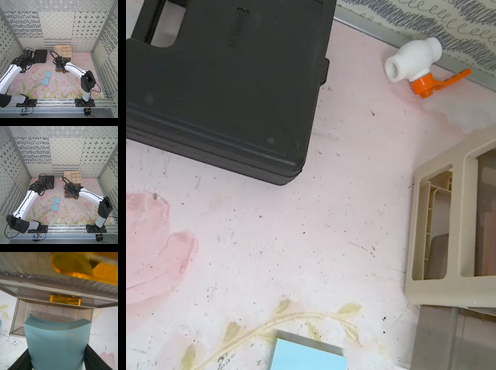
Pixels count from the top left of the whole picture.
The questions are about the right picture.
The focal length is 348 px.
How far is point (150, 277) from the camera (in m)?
0.332
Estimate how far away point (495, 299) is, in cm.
27.5
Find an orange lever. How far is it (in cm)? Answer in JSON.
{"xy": [424, 86], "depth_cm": 45.0}
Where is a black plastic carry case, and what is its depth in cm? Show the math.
Pixel: (228, 48)
Opposite edges: (138, 17), (319, 88)
Span in the image = √((319 - 138)² + (88 - 17)²) = 194 px
Physical span ≈ 18.8 cm
Distance from the camera = focal length × physical span / span in the image = 348 × 18.8 / 194 = 33.7 cm
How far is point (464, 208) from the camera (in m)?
0.336
